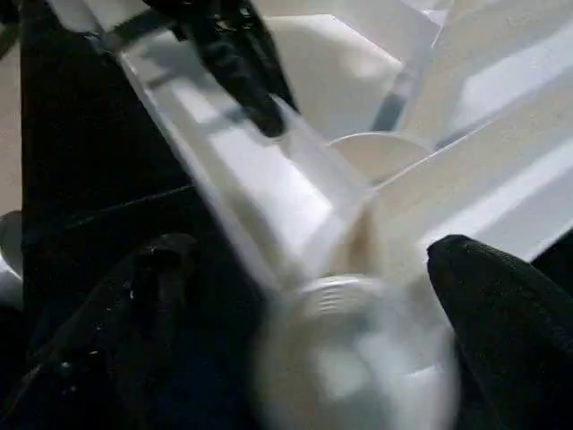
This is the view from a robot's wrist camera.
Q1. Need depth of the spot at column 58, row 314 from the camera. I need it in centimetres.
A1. 16.0

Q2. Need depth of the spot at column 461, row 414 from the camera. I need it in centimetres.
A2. 13.6

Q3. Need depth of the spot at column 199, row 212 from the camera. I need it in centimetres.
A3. 19.0

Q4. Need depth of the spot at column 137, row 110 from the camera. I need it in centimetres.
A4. 24.3

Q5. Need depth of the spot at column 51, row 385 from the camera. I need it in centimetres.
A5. 5.3

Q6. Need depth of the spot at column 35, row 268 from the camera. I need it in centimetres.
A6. 17.3

